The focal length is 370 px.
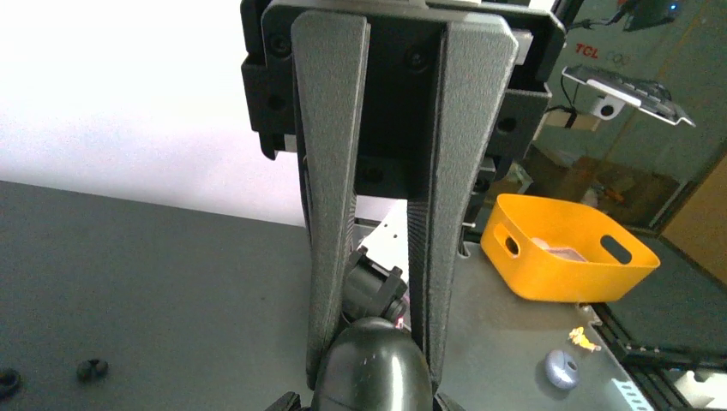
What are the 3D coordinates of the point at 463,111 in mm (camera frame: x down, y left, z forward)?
(-24, -24, 93)

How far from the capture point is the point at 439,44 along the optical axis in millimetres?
100

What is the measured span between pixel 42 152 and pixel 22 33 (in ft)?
0.627

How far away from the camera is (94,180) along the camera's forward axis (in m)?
0.661

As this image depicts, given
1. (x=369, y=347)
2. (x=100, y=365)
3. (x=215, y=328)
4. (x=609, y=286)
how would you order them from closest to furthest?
1. (x=369, y=347)
2. (x=100, y=365)
3. (x=215, y=328)
4. (x=609, y=286)

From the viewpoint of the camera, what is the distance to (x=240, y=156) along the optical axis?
0.668 meters

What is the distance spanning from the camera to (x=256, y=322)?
1.631 ft

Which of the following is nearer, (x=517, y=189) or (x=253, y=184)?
(x=253, y=184)

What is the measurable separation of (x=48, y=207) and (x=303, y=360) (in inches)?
18.39

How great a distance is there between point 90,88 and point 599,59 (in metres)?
2.807

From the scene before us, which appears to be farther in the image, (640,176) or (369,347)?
(640,176)

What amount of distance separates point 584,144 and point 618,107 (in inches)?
94.21

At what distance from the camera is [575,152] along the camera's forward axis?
283.2 centimetres

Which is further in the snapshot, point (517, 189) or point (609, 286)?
point (517, 189)

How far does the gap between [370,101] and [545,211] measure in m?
0.813

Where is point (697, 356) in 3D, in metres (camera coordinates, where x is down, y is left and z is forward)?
(0.261, -0.583, 0.650)

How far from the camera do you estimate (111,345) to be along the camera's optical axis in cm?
41.8

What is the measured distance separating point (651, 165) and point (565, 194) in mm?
703

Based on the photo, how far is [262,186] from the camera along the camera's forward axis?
70.5cm

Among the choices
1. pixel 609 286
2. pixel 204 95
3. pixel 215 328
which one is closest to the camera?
pixel 215 328

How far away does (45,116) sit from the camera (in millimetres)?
595

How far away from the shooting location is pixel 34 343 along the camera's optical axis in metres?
0.399

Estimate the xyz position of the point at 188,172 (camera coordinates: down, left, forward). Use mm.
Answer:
(-65, 323, 672)
